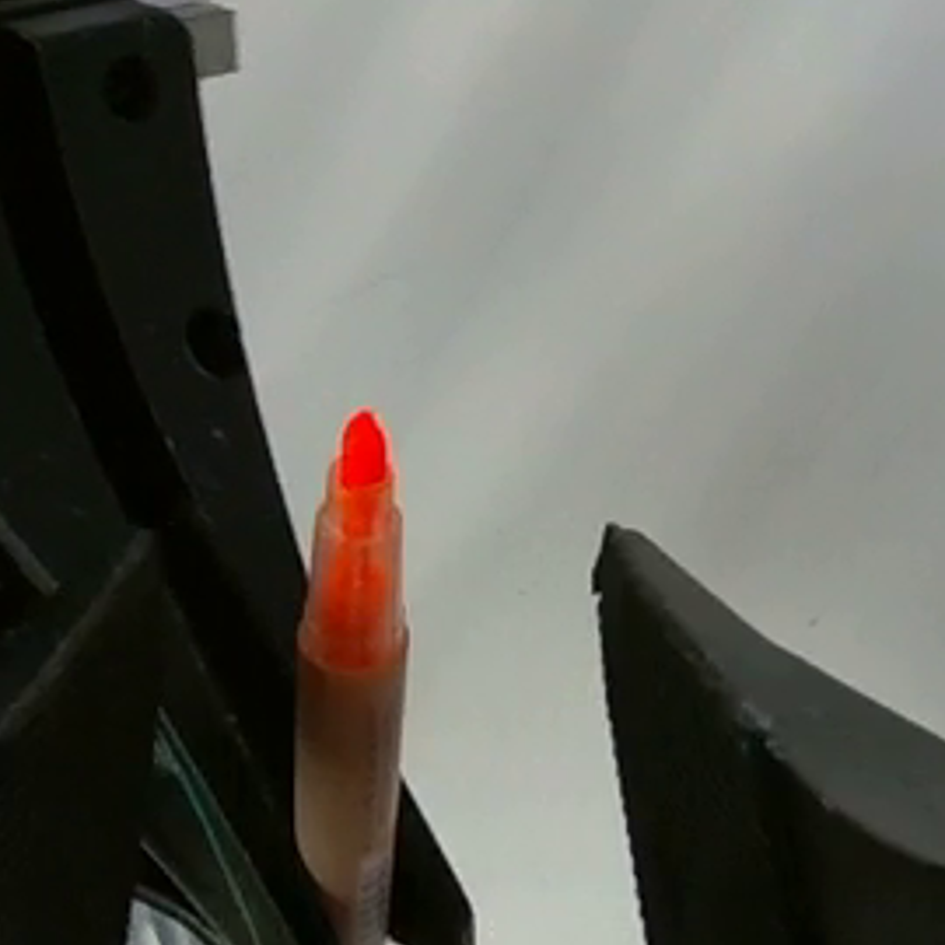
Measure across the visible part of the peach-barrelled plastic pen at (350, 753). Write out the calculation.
True size ≈ 1.0 cm
Edge pixels: (295, 752), (397, 755)
Size in pixels = sqrt((397 - 295)^2 + (755 - 752)^2) = 102 px
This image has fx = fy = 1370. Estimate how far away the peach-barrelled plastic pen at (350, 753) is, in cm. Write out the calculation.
Depth = focal length * true size / size in pixels = 1370 * 1.0 / 102 = 13.4 cm
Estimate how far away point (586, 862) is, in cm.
35.7
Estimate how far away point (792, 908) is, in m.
0.080
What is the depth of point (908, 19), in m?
0.371
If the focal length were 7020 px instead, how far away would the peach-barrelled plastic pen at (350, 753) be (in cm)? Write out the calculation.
Depth = focal length * true size / size in pixels = 7020 * 1.0 / 102 = 68.8 cm
